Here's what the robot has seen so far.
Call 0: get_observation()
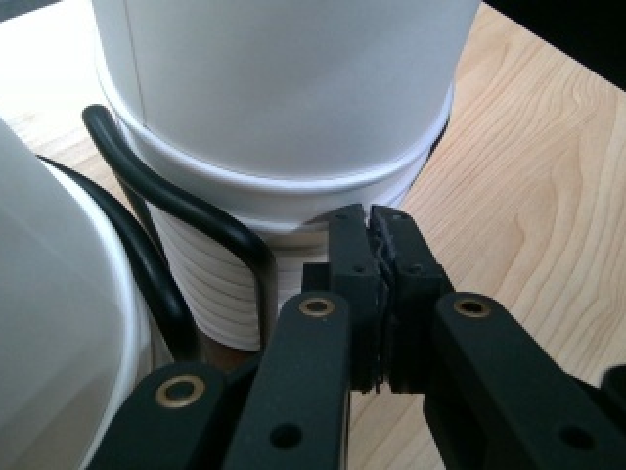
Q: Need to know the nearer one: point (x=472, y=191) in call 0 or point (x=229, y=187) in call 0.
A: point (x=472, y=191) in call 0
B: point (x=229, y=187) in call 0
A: B
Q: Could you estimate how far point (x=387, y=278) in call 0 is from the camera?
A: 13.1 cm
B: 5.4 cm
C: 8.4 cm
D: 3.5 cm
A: C
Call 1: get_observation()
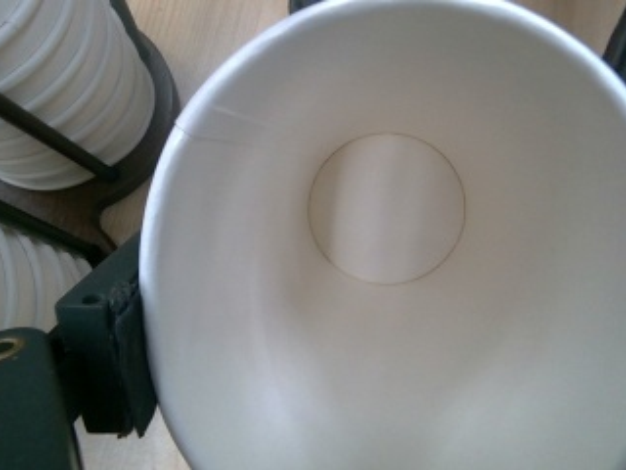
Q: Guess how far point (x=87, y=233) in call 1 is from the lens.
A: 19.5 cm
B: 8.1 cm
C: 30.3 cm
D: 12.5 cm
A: A
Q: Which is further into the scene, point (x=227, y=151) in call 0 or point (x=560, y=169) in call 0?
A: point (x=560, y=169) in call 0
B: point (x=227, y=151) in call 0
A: A
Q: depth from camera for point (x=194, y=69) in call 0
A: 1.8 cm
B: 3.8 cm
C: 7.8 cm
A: C
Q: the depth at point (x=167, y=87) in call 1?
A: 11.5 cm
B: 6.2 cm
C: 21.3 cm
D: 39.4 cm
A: C
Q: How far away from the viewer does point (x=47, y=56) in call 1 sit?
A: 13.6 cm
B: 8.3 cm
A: A
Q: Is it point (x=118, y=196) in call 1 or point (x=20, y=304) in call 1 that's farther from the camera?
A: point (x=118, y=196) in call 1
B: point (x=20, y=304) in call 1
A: A
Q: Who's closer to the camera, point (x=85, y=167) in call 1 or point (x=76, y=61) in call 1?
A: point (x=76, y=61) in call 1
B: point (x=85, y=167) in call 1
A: A
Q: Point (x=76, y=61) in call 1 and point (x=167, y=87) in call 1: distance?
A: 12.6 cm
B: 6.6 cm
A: B
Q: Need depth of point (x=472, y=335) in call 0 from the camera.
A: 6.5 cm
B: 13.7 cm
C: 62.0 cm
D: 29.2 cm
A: A
